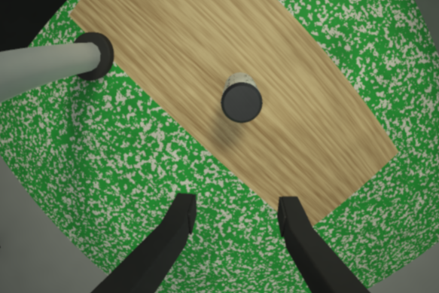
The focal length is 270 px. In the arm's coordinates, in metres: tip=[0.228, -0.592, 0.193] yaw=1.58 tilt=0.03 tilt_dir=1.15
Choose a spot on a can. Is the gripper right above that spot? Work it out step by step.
Can: pixel (241, 99)
Going straight down, the gripper lands at: (236, 105)
Gap right in the image ~ 0.007 m
Gap up in the image ~ 0.009 m
Image right, in the arm's axes = (cos(yaw), sin(yaw)) = (cos(1.58), sin(1.58)) = (-0.009, 1.000)
Image up, in the arm's axes = (-sin(yaw), cos(yaw)) = (-1.000, -0.009)
Move = gap right * image right + gap up * image up = 0.007 * (-0.009, 1.000) + 0.009 * (-1.000, -0.009) = (-0.009, 0.007) m
Goal = tip + move = (0.228, -0.592) + (-0.009, 0.007) = (0.219, -0.585) m
Distance to move = sqrt((-0.009)**2 + 0.007**2) = 0.011 m
Lined up (within 0.02 m)? 0.011 < 0.02, so yes
